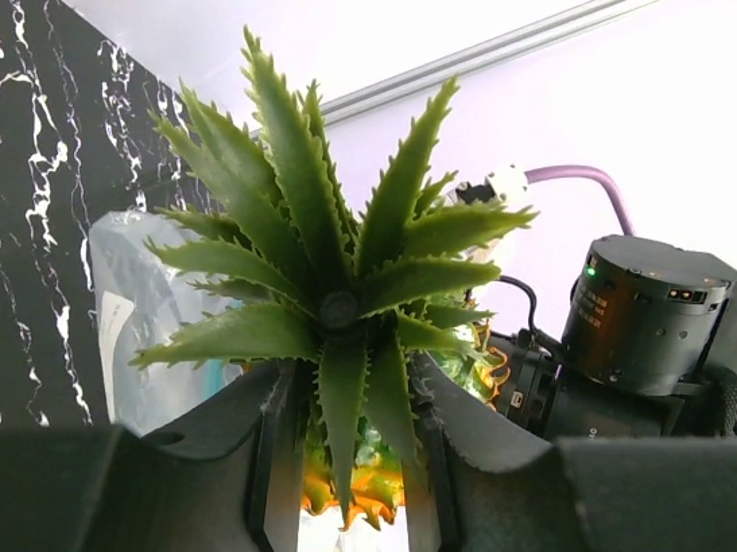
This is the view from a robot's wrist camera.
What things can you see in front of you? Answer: I can see an artificial pineapple with spiky leaves, a clear plastic bag, a black robotic device, a purple cable and my gripper fingers.
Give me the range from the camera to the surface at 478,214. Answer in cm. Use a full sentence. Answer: In this image, the depth of the surface at 478,214 is roughly 10.9 centimeters.
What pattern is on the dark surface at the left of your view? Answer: It has white, marble-like veins running across black.
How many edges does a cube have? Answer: Twelve edges
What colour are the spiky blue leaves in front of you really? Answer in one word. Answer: Green
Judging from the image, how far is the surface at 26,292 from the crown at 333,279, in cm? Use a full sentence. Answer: The crown at 333,279 lies at a distance from the surface at 26,292 of about 35.7 centimeters.
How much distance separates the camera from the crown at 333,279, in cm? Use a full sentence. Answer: The crown at 333,279 lies at roughly 11.4 centimeters from the camera.
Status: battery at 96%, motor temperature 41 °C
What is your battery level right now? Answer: 96%
